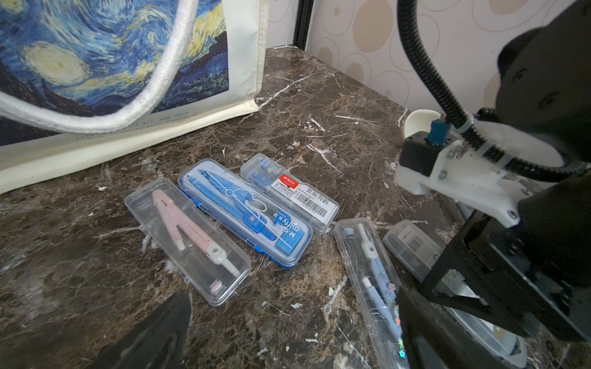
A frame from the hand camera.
Taking leftward in the camera view as positive, is the sideways position of the marble minus that of the gripper positive or negative?
Answer:
positive
As the wrist camera sees it, which direction, right or left, takes the gripper away from contact with the marble?
Answer:
right
